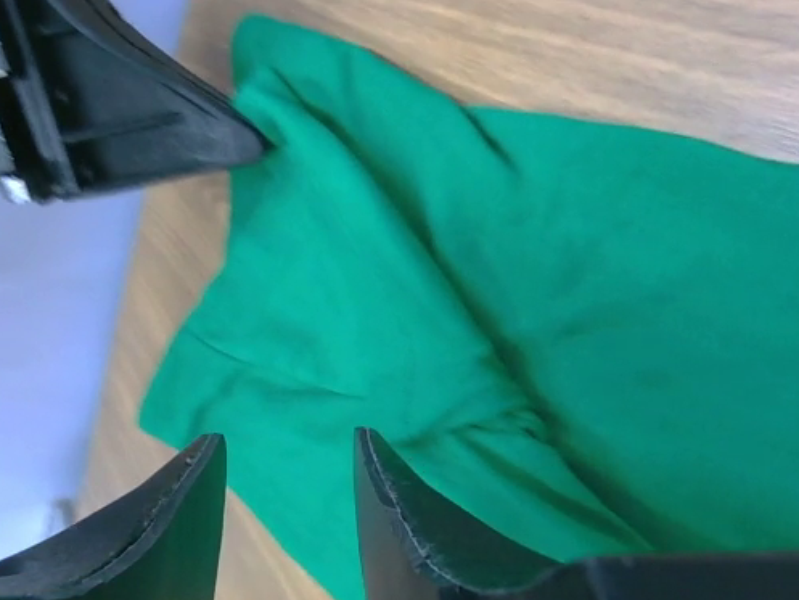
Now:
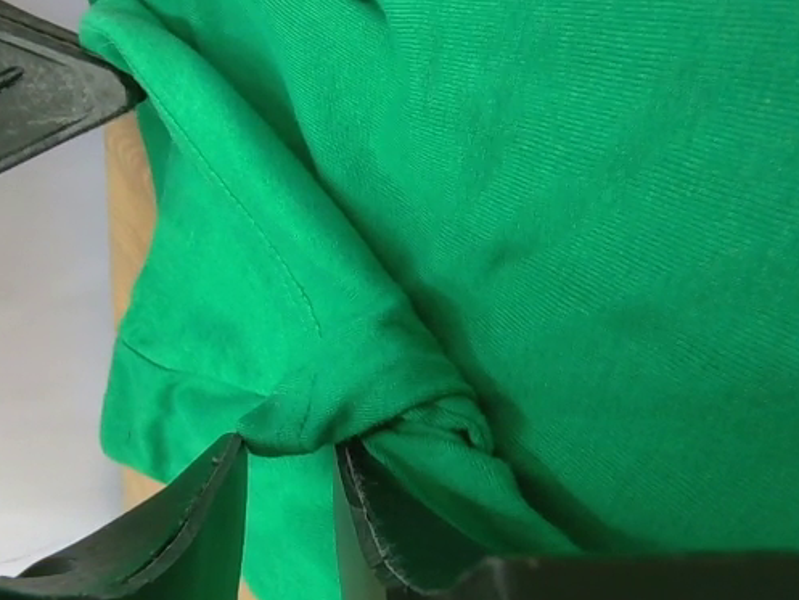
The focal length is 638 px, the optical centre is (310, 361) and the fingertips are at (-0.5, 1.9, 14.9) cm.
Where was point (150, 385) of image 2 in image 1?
[215, 371]
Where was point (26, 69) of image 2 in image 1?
[186, 116]
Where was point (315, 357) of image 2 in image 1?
[407, 374]
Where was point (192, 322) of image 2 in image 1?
[268, 327]
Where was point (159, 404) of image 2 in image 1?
[220, 388]
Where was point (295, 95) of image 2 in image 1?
[428, 193]
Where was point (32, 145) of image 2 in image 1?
[173, 171]
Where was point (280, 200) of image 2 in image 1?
[402, 259]
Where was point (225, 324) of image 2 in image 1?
[303, 333]
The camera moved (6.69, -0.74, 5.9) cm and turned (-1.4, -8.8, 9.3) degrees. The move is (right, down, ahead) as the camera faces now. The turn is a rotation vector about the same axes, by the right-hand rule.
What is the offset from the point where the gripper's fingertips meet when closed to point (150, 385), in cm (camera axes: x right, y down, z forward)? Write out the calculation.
Match in image 1: (215, 371)
Lens distortion: small
With the camera's turn undone = (215, 371) rotated by (1.4, 8.8, -9.3) degrees = (315, 363)
Disparity in x = 315 - 150 = 165 px
Pixels from centre = 315 - 310 = 5 px
Depth = (focal length * move right - pixels from centre * move ahead) / disparity = (638 * 6.69 - 5 * 5.9) / 165 = (4268.22 - 29.5) / 165 = 4238.72 / 165 = 25.7 cm
Right of the camera = (x - centre x) * depth / focal length = (150 - 310) * 25.7 / 638 = -6.4 cm
Down from the camera = (y - centre y) * depth / focal length = (385 - 361) * 25.7 / 638 = 1.0 cm
Offset = (right, down, depth) - fingertips = (-6.4, 1.0, 25.7) - (-0.5, 1.9, 14.9) = (-5.9, -0.9, 10.8) cm
Between the fingers? no
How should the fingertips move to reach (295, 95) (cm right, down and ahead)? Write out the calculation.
Match in image 1: (428, 193)
Lens distortion: small
With the camera's turn undone = (428, 193) rotated by (1.4, 8.8, -9.3) degrees = (502, 144)
Disparity in x = 502 - 295 = 207 px
Pixels from centre = 502 - 310 = 192 px
Depth = (focal length * move right - pixels from centre * move ahead) / disparity = (638 * 6.69 - 192 * 5.9) / 207 = (4268.22 - 1132.8) / 207 = 3135.42 / 207 = 15.1 cm
Right of the camera = (x - centre x) * depth / focal length = (295 - 310) * 15.1 / 638 = -0.4 cm
Down from the camera = (y - centre y) * depth / focal length = (95 - 361) * 15.1 / 638 = -6.3 cm
Offset = (right, down, depth) - fingertips = (-0.4, -6.3, 15.1) - (-0.5, 1.9, 14.9) = (0.1, -8.2, 0.2) cm
Between the fingers? no
